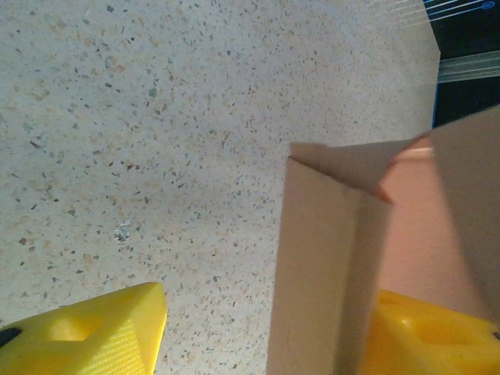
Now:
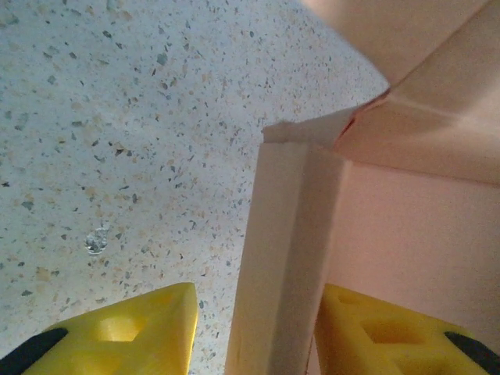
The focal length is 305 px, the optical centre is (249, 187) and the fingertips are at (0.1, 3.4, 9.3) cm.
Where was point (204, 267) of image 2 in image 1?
[213, 248]
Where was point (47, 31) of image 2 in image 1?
[67, 94]
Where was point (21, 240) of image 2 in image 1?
[71, 236]
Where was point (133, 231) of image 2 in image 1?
[149, 224]
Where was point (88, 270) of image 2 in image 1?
[119, 255]
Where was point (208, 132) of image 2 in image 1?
[200, 140]
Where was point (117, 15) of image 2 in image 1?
[114, 69]
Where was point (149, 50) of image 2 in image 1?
[141, 88]
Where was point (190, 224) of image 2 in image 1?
[195, 215]
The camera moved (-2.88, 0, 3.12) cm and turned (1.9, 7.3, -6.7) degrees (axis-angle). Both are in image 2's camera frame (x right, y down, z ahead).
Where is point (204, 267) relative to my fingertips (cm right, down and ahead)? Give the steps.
Match in image 1: (213, 248)
Lens distortion: small
With the camera's turn undone = (213, 248) rotated by (-1.9, -7.3, 6.7) degrees = (165, 253)
Shift in x = 165 - 204 = -39 px
Pixels from centre = 165 - 249 = -84 px
Depth = (focal length * move right - pixels from centre * move ahead) / shift = (305 * (-2.88) - (-84) * 3.12) / (-39) = (-878.4 - (-262.08)) / (-39) = -616.32 / (-39) = 15.8 cm
Right of the camera = (x - centre x) * depth / focal length = (204 - 249) * 15.8 / 305 = -2.3 cm
Down from the camera = (y - centre y) * depth / focal length = (267 - 187) * 15.8 / 305 = 4.1 cm
Offset = (right, down, depth) - fingertips = (-2.3, 4.1, 15.8) - (0.1, 3.4, 9.3) = (-2.4, 0.7, 6.5) cm
Between the fingers? no
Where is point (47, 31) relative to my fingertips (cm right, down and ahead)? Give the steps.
Match in image 1: (67, 94)
Lens distortion: small
With the camera's turn undone = (67, 94) rotated by (-1.9, -7.3, 6.7) degrees = (25, 73)
Shift in y = 73 - 31 = 42 px
Pixels from centre = 73 - 187 = -114 px
Depth = (focal length * move down - pixels from centre * move ahead) / shift = (305 * 0 - (-114) * 3.12) / 42 = (0 - (-355.68)) / 42 = 355.68 / 42 = 8.5 cm
Right of the camera = (x - centre x) * depth / focal length = (47 - 249) * 8.5 / 305 = -5.6 cm
Down from the camera = (y - centre y) * depth / focal length = (31 - 187) * 8.5 / 305 = -4.3 cm
Offset = (right, down, depth) - fingertips = (-5.6, -4.3, 8.5) - (0.1, 3.4, 9.3) = (-5.7, -7.7, -0.8) cm
Between the fingers? no
